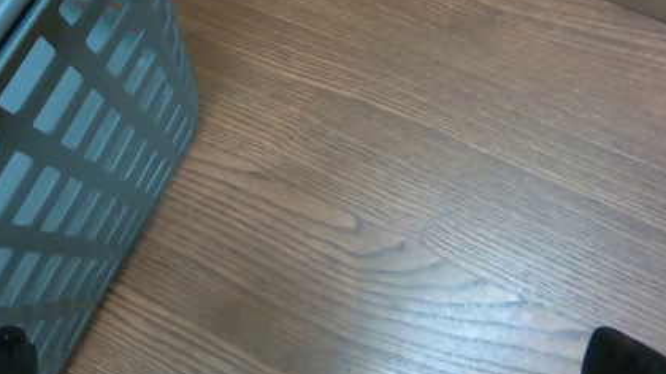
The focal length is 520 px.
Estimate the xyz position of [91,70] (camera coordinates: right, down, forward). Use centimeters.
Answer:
(-9.5, -4.6, 19.6)

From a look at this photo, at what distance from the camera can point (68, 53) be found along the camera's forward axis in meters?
0.176

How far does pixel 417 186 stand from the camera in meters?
0.397

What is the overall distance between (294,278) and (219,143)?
120mm

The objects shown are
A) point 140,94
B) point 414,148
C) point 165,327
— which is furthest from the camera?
point 414,148

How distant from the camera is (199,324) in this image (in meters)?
0.370

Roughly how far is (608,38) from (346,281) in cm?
29.0

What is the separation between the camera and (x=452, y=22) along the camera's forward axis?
1.408 ft

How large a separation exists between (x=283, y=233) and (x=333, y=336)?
0.083 meters

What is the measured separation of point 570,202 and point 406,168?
12.4 centimetres

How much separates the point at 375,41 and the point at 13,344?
38.2 centimetres

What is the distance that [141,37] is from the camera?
23.3 cm

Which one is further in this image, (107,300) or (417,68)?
(417,68)

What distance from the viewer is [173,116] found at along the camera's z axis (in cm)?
32.3

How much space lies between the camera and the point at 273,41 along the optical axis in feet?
1.387

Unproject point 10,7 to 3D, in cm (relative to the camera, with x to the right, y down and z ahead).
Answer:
(-8.2, -4.6, 12.5)

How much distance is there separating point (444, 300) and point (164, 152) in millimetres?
223

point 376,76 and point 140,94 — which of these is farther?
point 376,76

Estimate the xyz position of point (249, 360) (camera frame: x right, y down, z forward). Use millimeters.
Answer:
(-59, 123, 365)

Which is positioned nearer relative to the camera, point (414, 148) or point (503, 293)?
point (503, 293)

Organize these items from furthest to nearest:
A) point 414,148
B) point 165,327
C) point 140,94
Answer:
point 414,148, point 165,327, point 140,94

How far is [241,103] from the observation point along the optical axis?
1.346 feet

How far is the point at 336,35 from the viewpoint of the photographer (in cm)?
42.5
